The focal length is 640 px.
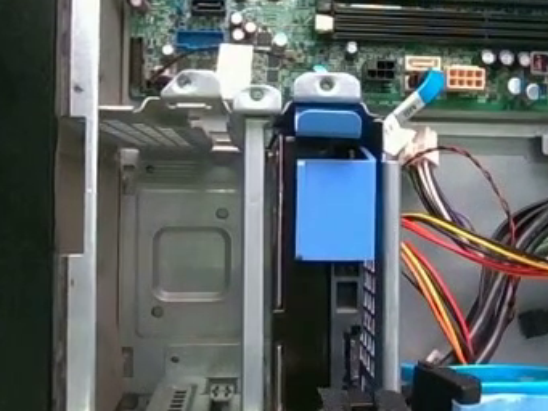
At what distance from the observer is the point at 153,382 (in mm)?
312

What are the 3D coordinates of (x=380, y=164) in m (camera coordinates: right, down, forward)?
(0.028, -0.011, 0.165)

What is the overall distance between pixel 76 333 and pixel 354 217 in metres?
0.072

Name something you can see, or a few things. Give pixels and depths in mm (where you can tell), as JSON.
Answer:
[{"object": "disk", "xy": [335, 212], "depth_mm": 161}, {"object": "blue flat cable", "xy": [510, 402]}]

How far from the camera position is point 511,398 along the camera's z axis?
144 mm

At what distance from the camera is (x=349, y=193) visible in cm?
16.2

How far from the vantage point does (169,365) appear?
313 mm

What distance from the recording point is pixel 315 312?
16.7 centimetres

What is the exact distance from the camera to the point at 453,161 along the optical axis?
31.5cm

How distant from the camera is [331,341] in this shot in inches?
6.59

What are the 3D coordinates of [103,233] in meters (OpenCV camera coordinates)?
(-0.074, 0.012, 0.285)

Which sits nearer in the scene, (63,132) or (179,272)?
(63,132)

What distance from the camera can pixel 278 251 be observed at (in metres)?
0.167

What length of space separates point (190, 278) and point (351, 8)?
150mm

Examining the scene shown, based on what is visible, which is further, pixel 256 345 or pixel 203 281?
pixel 203 281

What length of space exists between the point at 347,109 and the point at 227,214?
0.159m

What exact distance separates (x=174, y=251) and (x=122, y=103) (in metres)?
0.075

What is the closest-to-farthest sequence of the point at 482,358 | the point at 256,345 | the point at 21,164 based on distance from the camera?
the point at 21,164 → the point at 256,345 → the point at 482,358
